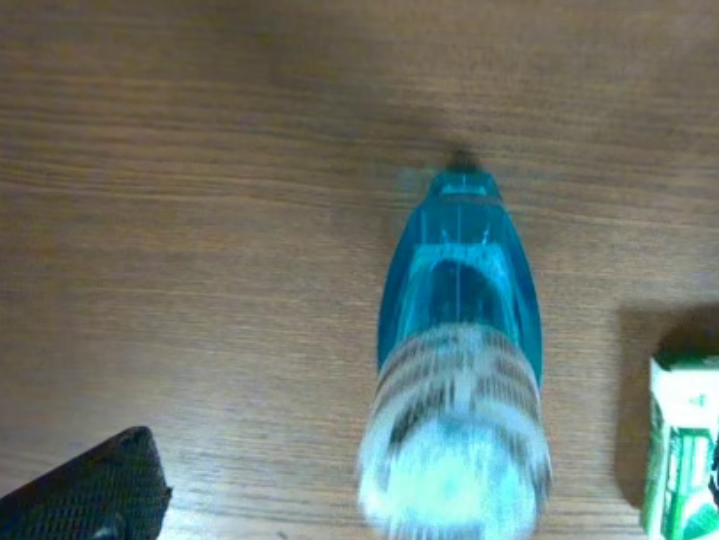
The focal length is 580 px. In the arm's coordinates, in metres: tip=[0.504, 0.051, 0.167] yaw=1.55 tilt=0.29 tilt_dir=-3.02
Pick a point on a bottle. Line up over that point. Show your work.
Bottle: at (453, 457)
Going straight down, the gripper lands at: (440, 455)
Error right in the picture: about 0.002 m
Error up in the picture: about 0.002 m
Picture right, in the arm's axes = (cos(yaw), sin(yaw)) = (cos(1.55), sin(1.55)) = (0.021, 1.000)
Picture up, in the arm's axes = (-sin(yaw), cos(yaw)) = (-1.000, 0.021)
Move = error right * picture right + error up * picture up = 0.002 * (0.021, 1.000) + 0.002 * (-1.000, 0.021) = (-0.002, 0.002) m
Goal = tip + move = (0.504, 0.051) + (-0.002, 0.002) = (0.502, 0.053) m
Length of the move = sqrt((-0.002)^2 + 0.002^2) = 0.003 m
Lined up before moving (within 0.02 m)? 0.003 < 0.02, so yes
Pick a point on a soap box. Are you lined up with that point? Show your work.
Soap box: at (711, 386)
Going straight down, the gripper lands at: (440, 455)
Error right in the picture: about 0.106 m
Error up in the picture: about -0.045 m, ignoring height (the point only appears above the landing spot because of the viewpoint)
Picture right, in the arm's axes = (cos(yaw), sin(yaw)) = (cos(1.55), sin(1.55)) = (0.021, 1.000)
Picture up, in the arm's axes = (-sin(yaw), cos(yaw)) = (-1.000, 0.021)
Move = error right * picture right + error up * picture up = 0.106 * (0.021, 1.000) + (-0.045) * (-1.000, 0.021) = (0.047, 0.105) m
Goal = tip + move = (0.504, 0.051) + (0.047, 0.105) = (0.551, 0.156) m
Length of the move = sqrt(0.047^2 + 0.105^2) = 0.115 m
Lined up (within 0.02 m)? 0.115 >= 0.02, so no
